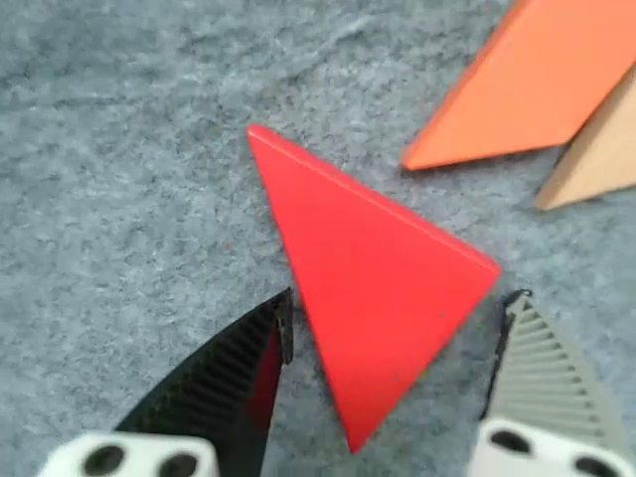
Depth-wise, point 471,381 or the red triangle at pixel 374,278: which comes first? the red triangle at pixel 374,278
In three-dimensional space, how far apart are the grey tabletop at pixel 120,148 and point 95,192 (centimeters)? 1.4 centimeters
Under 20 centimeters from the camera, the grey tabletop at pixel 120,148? yep
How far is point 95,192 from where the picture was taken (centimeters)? 11.3 centimeters
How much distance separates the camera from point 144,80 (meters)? 0.101 meters
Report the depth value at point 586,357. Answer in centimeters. 12.5 centimeters
